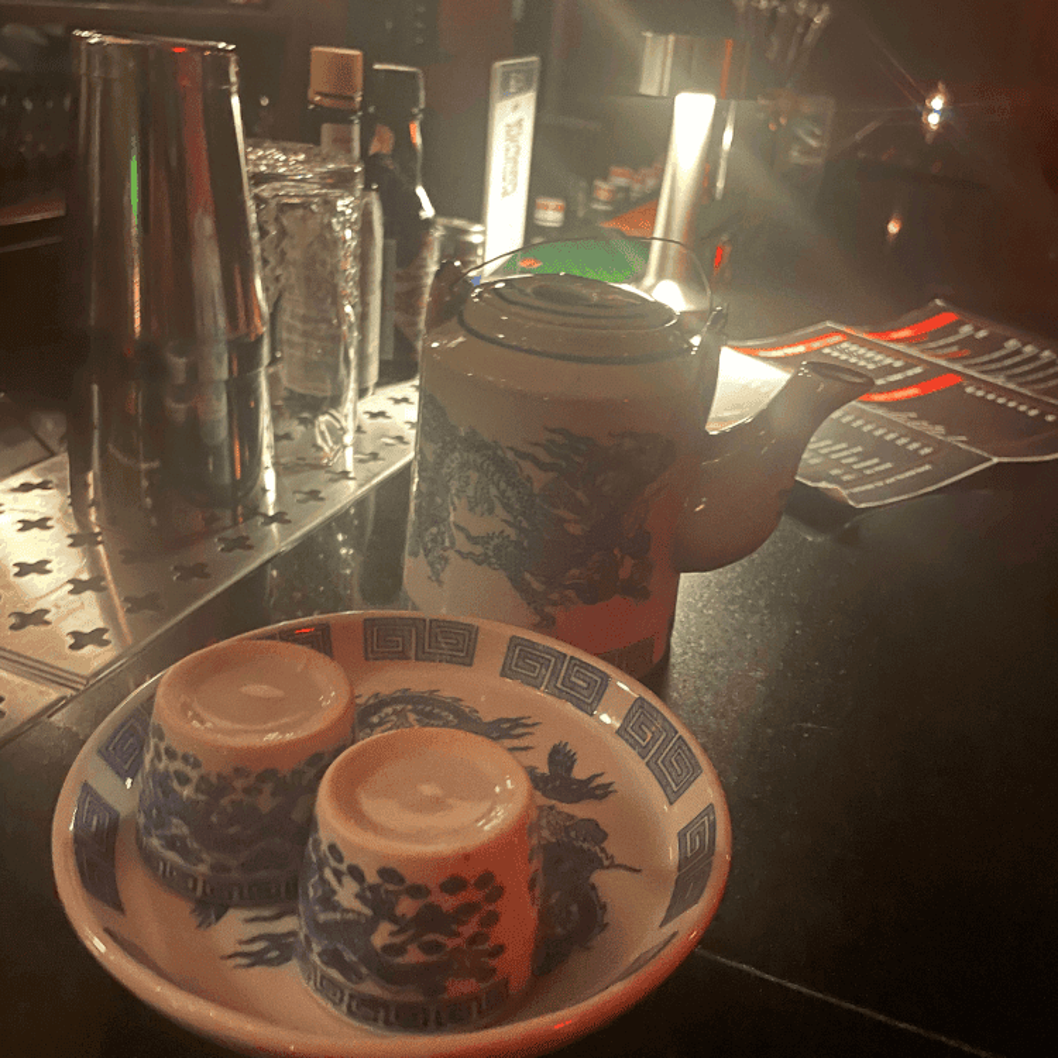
the teapot lid @ (573, 319) size along longest axis ... 8.3 cm
the teapot lid @ (573, 319) depth from viewpoint ... 55.0 cm
object width the blue and white ceramic teapot @ (591, 461) ... 17.3 cm
the teapot spout @ (758, 466) actual length ... 10.5 cm
the small teacup @ (421, 883) real width ... 6.6 cm
the blue and white ceramic teapot @ (591, 461) camera range ... 54.0 cm
farther from lens, the teapot spout @ (758, 466) or the small teacup @ (421, 883) ... the teapot spout
the teapot spout @ (758, 466) real width ... 4.0 cm
